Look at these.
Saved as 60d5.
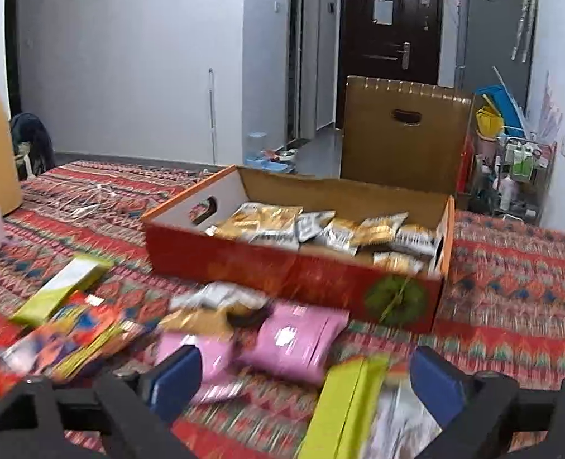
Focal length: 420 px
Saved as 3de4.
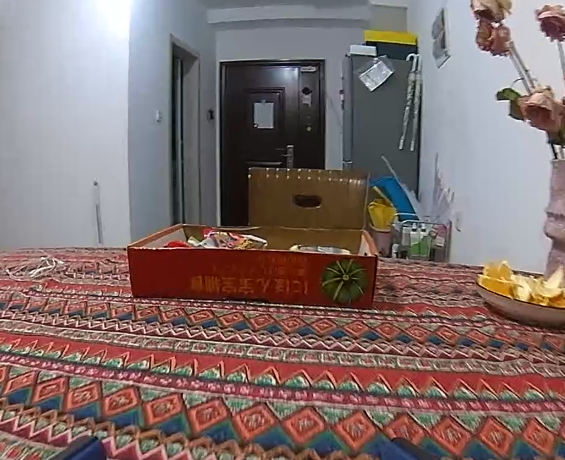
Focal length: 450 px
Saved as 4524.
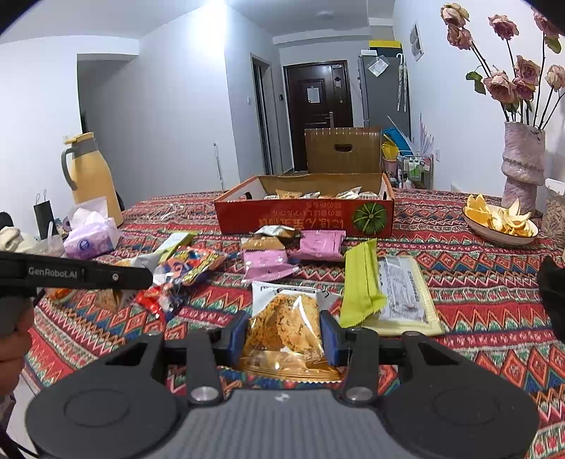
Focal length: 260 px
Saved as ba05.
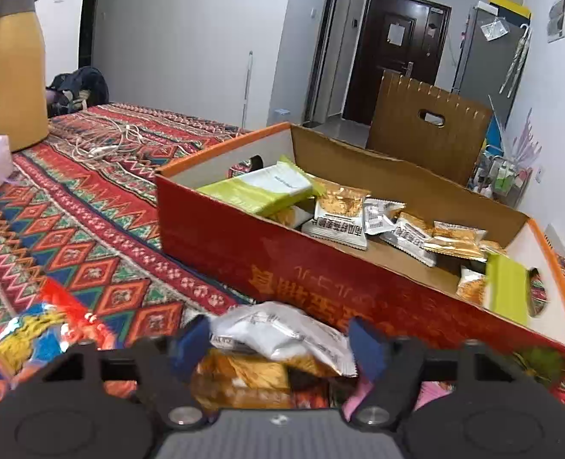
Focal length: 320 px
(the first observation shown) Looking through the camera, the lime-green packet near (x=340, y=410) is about 24.9 cm away.
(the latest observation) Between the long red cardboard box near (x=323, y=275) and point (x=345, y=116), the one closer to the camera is the long red cardboard box near (x=323, y=275).
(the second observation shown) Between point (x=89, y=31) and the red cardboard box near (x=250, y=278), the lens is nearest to the red cardboard box near (x=250, y=278).
